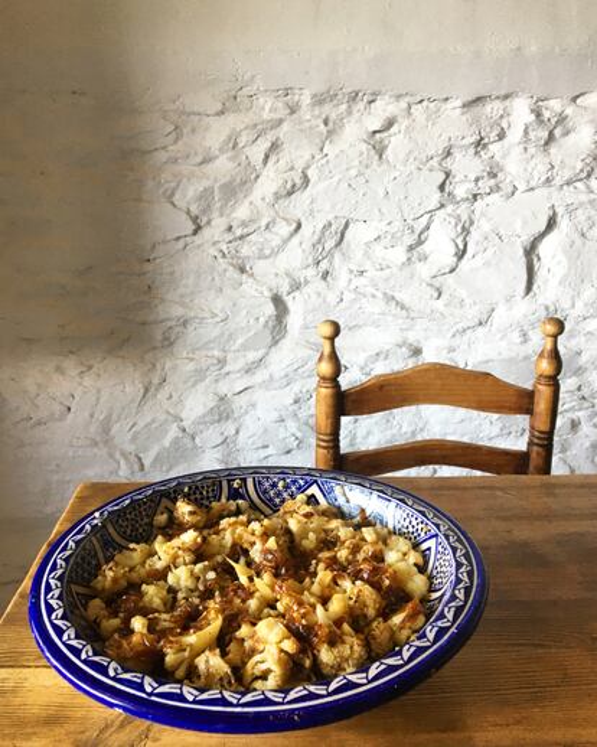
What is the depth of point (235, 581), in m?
0.683
